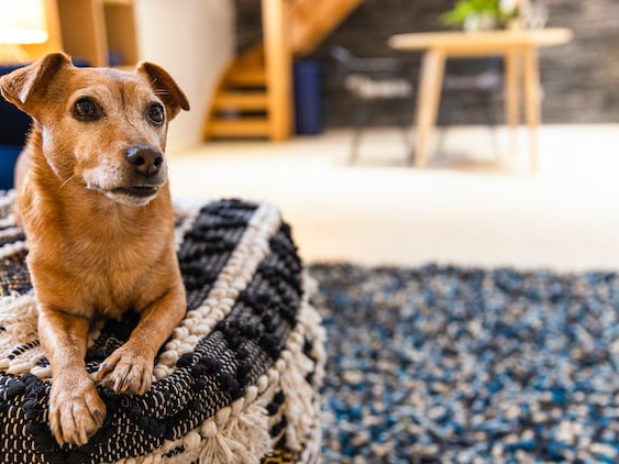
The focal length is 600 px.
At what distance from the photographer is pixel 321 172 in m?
4.08

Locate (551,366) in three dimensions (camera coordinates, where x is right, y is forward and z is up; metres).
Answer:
(0.63, 1.58, -0.35)

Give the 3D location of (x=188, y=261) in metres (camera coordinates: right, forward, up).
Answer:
(-0.21, 1.04, -0.05)

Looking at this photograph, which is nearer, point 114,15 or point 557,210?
point 557,210

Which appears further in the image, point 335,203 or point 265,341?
point 335,203

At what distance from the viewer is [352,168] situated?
4205mm

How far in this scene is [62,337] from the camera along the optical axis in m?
0.73

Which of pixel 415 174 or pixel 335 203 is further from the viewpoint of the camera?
pixel 415 174

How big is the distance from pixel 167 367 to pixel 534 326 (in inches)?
52.9

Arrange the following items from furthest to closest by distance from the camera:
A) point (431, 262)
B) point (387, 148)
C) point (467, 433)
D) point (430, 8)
1. point (430, 8)
2. point (387, 148)
3. point (431, 262)
4. point (467, 433)

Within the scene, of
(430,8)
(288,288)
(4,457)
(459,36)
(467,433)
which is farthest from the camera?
(430,8)

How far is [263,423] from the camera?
79 centimetres

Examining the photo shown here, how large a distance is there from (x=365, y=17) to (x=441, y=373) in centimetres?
550

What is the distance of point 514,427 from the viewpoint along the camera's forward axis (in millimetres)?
1345

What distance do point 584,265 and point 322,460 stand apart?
1.42m

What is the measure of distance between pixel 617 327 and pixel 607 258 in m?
0.61

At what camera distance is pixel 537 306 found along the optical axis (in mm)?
1885

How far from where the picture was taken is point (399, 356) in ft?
5.38

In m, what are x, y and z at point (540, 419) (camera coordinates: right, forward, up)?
(0.52, 1.37, -0.42)

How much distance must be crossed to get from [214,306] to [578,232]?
2169mm

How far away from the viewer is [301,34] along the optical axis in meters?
5.92

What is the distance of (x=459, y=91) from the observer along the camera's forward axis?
5.85m

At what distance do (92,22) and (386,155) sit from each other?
2.41 meters
